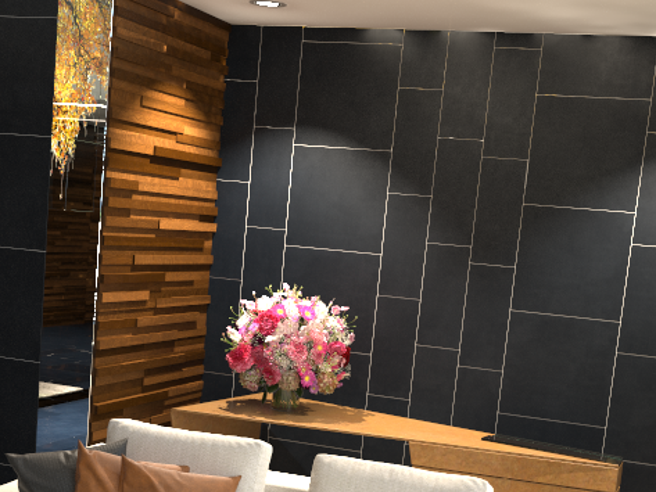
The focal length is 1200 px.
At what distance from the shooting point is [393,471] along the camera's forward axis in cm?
449

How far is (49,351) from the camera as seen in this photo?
5970 millimetres

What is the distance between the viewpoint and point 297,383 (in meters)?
6.11

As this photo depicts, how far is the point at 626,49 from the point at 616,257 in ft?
3.41

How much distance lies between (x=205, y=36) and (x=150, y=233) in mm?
1184

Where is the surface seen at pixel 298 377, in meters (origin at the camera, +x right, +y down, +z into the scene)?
(-0.15, 0.68, 6.11)

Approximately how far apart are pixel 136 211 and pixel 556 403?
2443 mm

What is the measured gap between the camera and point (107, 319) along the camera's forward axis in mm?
5985

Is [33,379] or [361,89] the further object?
[361,89]

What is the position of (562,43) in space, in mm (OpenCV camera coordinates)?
(1201, -1016, 6456)

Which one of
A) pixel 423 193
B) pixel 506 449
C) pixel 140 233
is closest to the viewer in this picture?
pixel 506 449

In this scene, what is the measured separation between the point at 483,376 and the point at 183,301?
172 centimetres

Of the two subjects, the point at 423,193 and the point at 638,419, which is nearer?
the point at 638,419

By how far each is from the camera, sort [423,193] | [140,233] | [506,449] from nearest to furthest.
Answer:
[506,449], [140,233], [423,193]

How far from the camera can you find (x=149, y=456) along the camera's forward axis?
4.75m

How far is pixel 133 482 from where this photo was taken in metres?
4.46

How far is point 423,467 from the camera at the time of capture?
5.76 metres

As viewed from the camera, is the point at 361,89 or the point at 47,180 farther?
the point at 361,89

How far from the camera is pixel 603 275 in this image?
6.36 metres

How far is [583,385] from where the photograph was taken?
638cm

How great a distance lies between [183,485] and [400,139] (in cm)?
285

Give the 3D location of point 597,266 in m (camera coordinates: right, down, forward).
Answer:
(1.40, 0.12, 6.37)

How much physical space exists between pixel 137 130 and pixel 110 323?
0.98 metres
